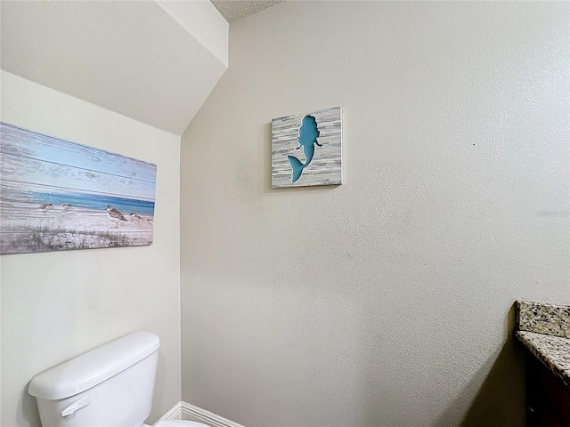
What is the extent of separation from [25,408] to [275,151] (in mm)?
1426

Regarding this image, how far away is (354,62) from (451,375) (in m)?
1.39

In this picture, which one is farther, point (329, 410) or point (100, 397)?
point (329, 410)

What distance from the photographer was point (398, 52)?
1.13 m

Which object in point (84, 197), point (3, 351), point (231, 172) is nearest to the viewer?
point (3, 351)

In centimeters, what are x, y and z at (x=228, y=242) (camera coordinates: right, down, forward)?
(-32, 16, 149)

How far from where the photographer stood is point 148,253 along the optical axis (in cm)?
143

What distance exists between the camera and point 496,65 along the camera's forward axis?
989 mm

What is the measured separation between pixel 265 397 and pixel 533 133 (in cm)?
166

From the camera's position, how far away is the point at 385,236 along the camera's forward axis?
114cm

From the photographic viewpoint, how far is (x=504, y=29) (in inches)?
38.5

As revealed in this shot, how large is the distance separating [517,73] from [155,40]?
147 cm

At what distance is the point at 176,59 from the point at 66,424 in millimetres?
1552

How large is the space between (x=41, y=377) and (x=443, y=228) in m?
1.61

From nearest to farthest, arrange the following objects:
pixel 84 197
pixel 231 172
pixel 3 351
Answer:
pixel 3 351 → pixel 84 197 → pixel 231 172

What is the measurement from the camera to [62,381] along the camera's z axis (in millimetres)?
917

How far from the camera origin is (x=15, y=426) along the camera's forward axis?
931 millimetres

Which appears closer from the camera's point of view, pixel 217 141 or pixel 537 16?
pixel 537 16

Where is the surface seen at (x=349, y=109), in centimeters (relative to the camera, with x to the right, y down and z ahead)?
(30, -48, 121)

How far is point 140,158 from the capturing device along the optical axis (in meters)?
1.39

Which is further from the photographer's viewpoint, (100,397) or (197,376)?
(197,376)

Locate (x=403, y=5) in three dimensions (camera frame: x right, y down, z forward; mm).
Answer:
(511, -894, 1122)

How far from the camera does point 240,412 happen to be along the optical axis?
1.44m
